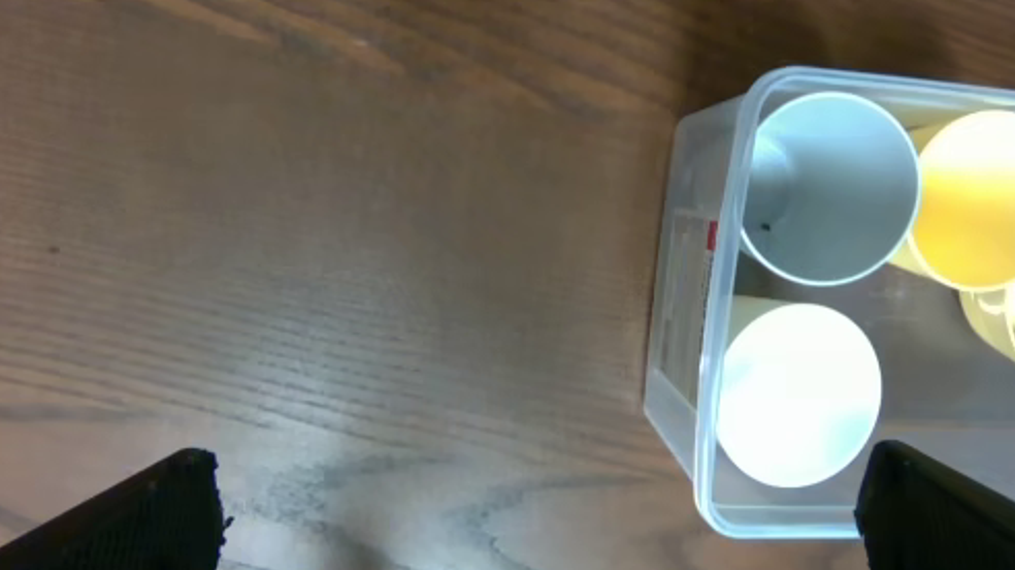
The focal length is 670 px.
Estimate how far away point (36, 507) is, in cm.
31.0
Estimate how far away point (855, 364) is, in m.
0.277
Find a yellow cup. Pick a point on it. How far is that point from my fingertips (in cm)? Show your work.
Where the fingertips would meet: at (521, 480), depth ≈ 9.5 cm
Yellow cup: at (997, 178), depth ≈ 30.0 cm
Ahead = object depth - fingertip depth = 30.0 - 9.5 = 20.5 cm
Right of the fingertips ≈ 21.3 cm
Down from the fingertips ≈ -6.3 cm
Distance = sqrt(ahead^2 + right^2 + down^2) = sqrt(20.5^2 + 21.3^2 + (-6.3)^2) = 30.2 cm
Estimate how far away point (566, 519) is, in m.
0.358
